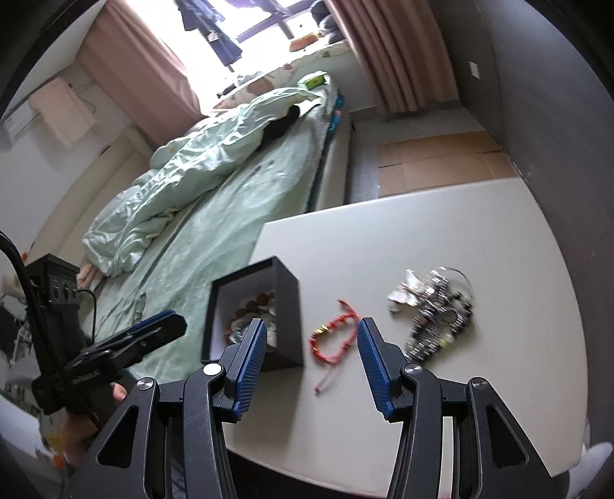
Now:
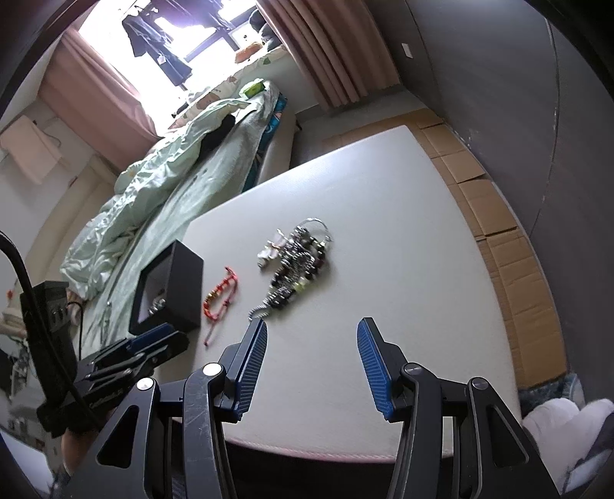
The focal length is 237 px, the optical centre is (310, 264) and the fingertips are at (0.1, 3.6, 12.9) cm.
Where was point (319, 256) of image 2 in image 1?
[467, 315]
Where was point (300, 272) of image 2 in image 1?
[443, 327]
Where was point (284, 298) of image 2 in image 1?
[428, 354]
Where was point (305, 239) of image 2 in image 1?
[449, 292]
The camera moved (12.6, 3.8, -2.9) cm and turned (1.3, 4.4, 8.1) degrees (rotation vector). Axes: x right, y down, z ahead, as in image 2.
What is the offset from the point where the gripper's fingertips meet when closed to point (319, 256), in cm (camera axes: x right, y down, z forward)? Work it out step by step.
In image 1: (467, 315)
Lens distortion: too large to triangulate
Estimated depth ≈ 22.0 cm
Right of the camera = (x - centre x) × depth / focal length = (319 - 310) × 22.0 / 237 = 0.8 cm
Down from the camera = (y - centre y) × depth / focal length = (256 - 264) × 22.0 / 237 = -0.7 cm
Offset = (right, down, depth) - fingertips = (0.8, -0.7, 22.0) - (0.1, 3.6, 12.9) = (0.7, -4.3, 9.1) cm
Is that point where the fingertips would close? no
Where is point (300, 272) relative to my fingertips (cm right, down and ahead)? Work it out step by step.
In image 1: (443, 327)
Lens distortion: too large to triangulate
Estimated depth ≈ 22.5 cm
Right of the camera = (x - centre x) × depth / focal length = (300 - 310) × 22.5 / 237 = -0.9 cm
Down from the camera = (y - centre y) × depth / focal length = (272 - 264) × 22.5 / 237 = 0.8 cm
Offset = (right, down, depth) - fingertips = (-0.9, 0.8, 22.5) - (0.1, 3.6, 12.9) = (-1.0, -2.8, 9.6) cm
Is that point where the fingertips would close? no
